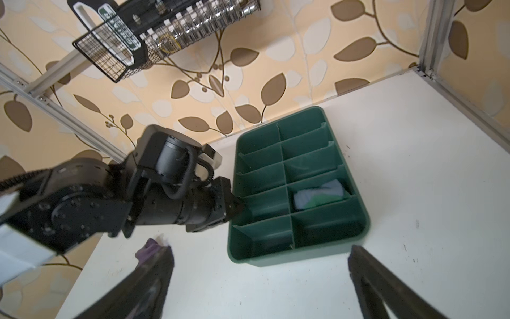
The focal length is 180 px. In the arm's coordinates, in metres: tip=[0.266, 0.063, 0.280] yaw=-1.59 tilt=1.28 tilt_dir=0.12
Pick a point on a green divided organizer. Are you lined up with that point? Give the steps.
Green divided organizer: pixel (324, 226)
Going straight down, the gripper lands at: (333, 313)
Gap right in the image ≈ 0.020 m, ignoring height (the point only appears left of the landing spot because of the viewpoint)
Gap up in the image ≈ 0.116 m
Image right, in the arm's axes = (cos(yaw), sin(yaw)) = (cos(-1.59), sin(-1.59)) = (-0.019, -1.000)
Image up, in the arm's axes = (-sin(yaw), cos(yaw)) = (1.000, -0.019)
Move = gap right · image right + gap up · image up = 0.020 · (-0.019, -1.000) + 0.116 · (1.000, -0.019) = (0.116, -0.022) m
Target = tip + move = (0.266, 0.063) + (0.116, -0.022) = (0.382, 0.041) m
Distance to move = √(0.116² + (-0.022)²) = 0.118 m
Lined up (within 0.02 m)? 0.118 ≥ 0.02, so no
